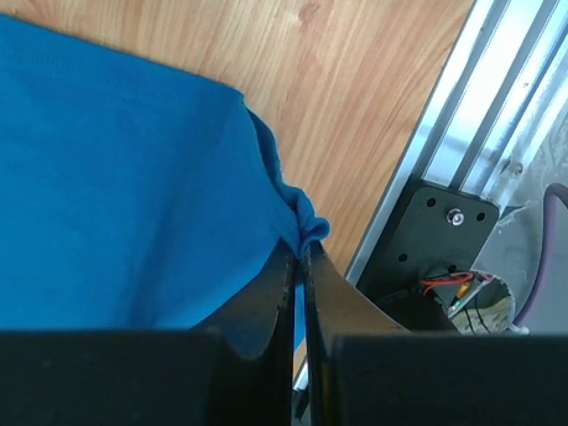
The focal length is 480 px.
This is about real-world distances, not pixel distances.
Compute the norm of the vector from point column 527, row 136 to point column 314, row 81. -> Estimated: 144 mm.
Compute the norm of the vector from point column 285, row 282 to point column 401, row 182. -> Estimated: 198 mm.
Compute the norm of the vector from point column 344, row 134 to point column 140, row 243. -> Estimated: 126 mm.
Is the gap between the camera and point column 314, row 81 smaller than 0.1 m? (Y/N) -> N
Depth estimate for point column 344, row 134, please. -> Around 265 mm.
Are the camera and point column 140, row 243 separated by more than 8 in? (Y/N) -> Y
